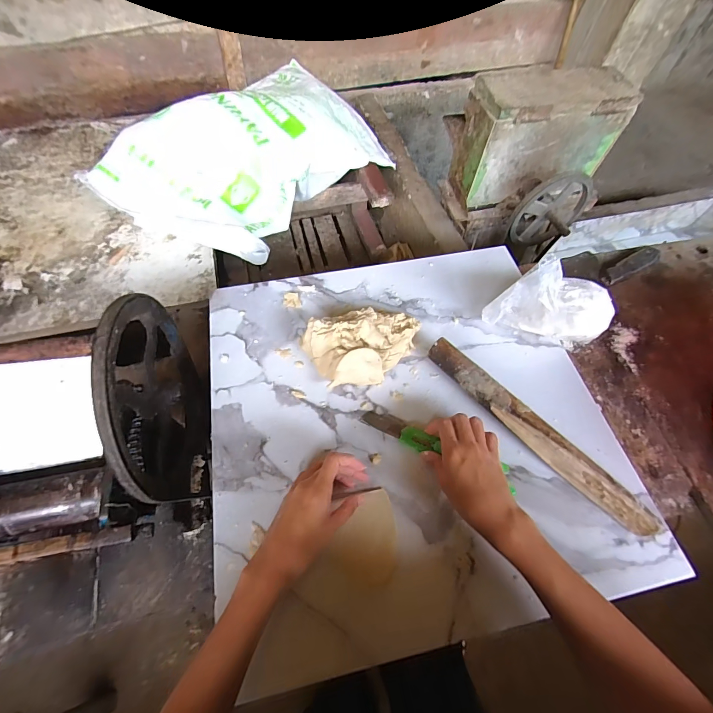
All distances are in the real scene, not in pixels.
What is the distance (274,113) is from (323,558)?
0.921 meters

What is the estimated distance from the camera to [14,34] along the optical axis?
958mm

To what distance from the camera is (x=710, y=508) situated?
43.0 centimetres

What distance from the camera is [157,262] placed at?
33.90 inches

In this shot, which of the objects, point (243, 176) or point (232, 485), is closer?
point (232, 485)

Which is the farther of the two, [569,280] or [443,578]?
[569,280]

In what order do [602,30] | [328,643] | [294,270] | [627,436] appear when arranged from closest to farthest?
[328,643]
[627,436]
[294,270]
[602,30]

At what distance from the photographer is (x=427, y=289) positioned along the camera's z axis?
0.569m

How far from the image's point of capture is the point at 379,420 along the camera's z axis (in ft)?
1.508

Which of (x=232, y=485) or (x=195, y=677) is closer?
(x=195, y=677)

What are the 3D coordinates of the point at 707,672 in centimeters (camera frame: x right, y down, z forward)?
(92.1, 82.9, 94.7)

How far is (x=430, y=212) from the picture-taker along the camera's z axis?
3.235 feet

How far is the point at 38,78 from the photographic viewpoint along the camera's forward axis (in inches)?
40.60

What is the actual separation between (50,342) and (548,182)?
0.937 meters

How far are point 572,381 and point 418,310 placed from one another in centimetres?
23.2

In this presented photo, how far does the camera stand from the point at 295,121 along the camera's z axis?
0.838m

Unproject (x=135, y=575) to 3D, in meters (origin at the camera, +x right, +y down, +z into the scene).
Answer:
(-0.341, 0.338, 0.557)

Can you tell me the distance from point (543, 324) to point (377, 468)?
0.300 m

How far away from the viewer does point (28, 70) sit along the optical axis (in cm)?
101.3

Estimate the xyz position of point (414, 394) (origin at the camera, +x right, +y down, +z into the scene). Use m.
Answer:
(0.077, 0.050, 0.478)

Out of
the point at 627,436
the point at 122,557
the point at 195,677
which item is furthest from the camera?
the point at 122,557

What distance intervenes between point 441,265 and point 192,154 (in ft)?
2.139

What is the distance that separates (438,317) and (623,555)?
0.353m
